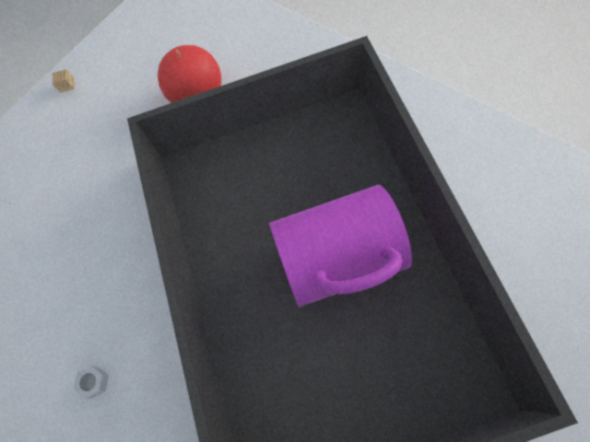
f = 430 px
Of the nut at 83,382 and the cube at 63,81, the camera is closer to the nut.
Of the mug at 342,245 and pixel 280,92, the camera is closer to the mug at 342,245.
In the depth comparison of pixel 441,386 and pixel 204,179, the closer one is pixel 441,386.
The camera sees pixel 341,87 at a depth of 19 in.
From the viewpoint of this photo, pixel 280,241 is 14 in away.
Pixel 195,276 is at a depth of 17 in.
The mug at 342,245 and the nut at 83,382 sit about 11 in from each other.
